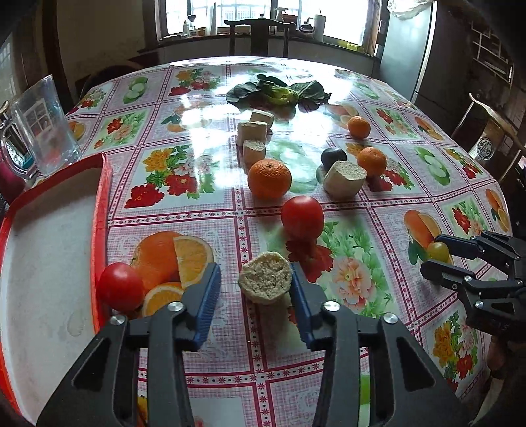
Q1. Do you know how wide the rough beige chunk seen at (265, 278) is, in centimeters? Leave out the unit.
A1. 2.8

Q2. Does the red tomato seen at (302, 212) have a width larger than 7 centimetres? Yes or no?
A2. no

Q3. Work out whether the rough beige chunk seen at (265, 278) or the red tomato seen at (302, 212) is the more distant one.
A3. red tomato

